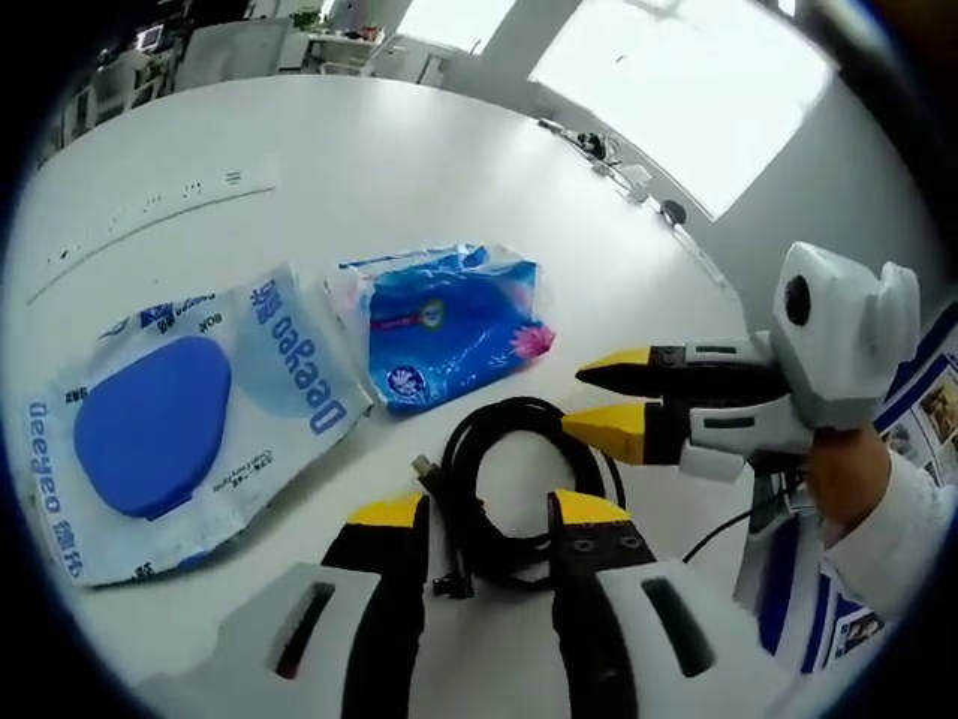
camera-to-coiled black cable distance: 0.12 m
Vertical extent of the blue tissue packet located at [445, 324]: 0.05 m
